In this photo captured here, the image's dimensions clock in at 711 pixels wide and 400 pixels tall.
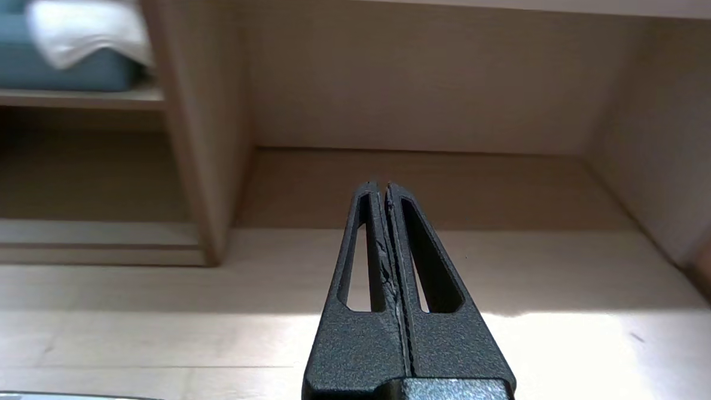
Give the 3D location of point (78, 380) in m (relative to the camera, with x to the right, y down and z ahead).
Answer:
(-0.514, 0.334, 0.699)

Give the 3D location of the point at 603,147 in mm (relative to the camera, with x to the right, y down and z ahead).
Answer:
(823, -173, 1276)

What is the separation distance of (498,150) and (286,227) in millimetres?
791

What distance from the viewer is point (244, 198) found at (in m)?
1.10

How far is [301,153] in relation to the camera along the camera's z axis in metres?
1.28

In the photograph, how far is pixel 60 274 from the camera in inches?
34.20

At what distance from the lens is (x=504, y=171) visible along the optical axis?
1278 mm

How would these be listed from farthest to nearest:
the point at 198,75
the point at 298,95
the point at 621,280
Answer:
the point at 298,95 > the point at 621,280 > the point at 198,75

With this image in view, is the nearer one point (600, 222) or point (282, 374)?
point (282, 374)

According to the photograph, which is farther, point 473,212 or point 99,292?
point 473,212

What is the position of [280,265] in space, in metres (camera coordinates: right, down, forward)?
(-0.182, 0.158, 0.934)

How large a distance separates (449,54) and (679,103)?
61.2 centimetres

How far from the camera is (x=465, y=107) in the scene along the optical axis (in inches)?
48.74

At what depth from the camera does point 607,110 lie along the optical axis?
1254 mm

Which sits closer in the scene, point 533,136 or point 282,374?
point 282,374

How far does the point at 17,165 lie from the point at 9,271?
0.33 meters

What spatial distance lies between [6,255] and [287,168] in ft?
2.35

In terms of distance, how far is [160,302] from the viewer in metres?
0.83

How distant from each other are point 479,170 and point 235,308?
0.86 metres

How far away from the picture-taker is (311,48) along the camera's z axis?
1.10 meters

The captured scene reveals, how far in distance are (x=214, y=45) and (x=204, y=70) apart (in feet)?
0.32

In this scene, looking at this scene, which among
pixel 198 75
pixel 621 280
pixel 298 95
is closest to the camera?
pixel 198 75

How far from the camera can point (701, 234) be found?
957 mm
